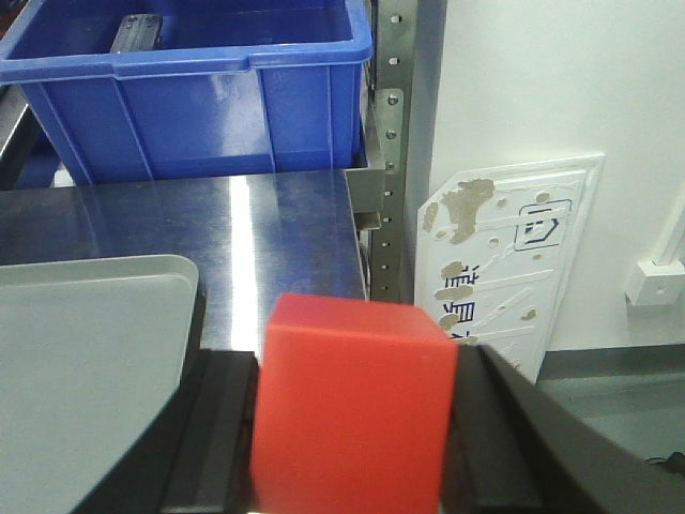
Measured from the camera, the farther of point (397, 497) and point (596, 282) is point (596, 282).
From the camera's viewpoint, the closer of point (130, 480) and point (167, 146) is point (130, 480).
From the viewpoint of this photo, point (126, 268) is forty-six centimetres away.
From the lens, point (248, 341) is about forty centimetres away.
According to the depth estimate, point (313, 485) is nine centimetres from the camera.
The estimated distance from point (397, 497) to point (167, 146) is fifty-two centimetres.
